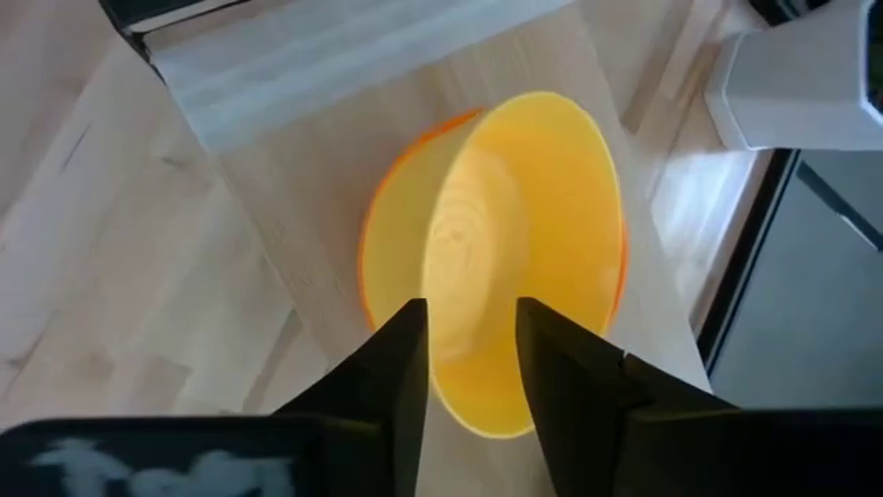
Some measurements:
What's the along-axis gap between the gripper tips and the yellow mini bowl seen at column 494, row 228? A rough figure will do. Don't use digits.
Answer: ten centimetres
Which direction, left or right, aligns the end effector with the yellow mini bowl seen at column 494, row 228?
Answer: right
